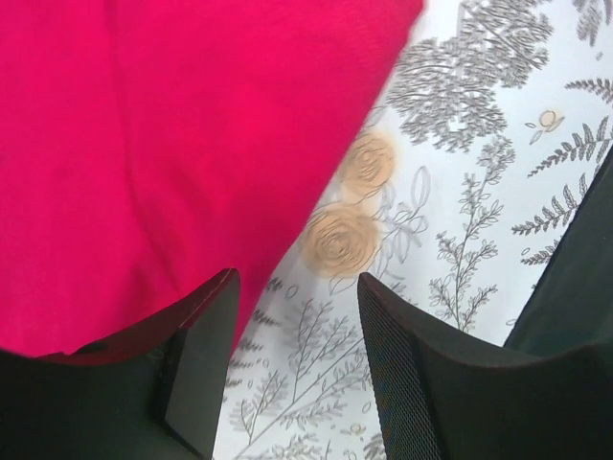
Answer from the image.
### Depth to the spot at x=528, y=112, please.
17.7 centimeters

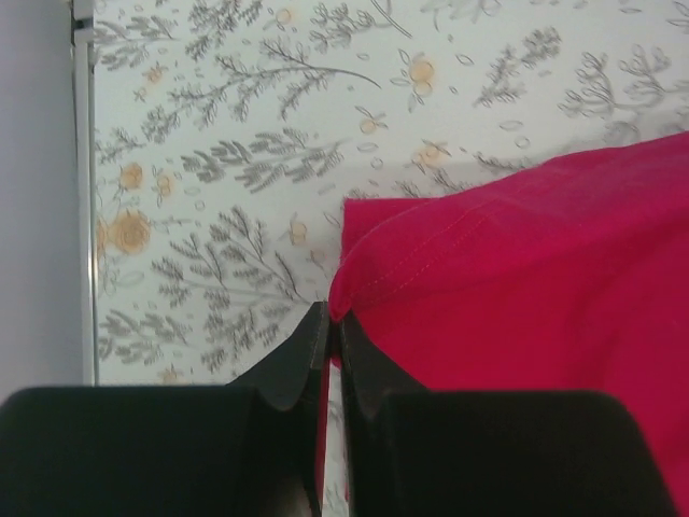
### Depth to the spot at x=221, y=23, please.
26.9 centimeters

